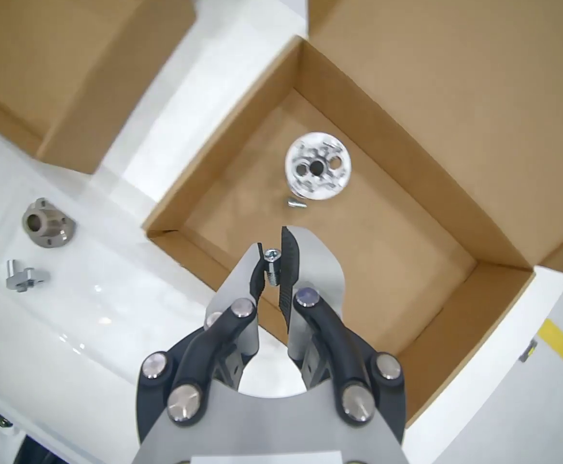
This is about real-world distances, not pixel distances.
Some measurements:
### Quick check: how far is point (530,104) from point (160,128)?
352 millimeters.

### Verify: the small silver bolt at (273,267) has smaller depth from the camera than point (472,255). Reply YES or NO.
YES.

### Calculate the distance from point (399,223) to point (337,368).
244 millimeters.

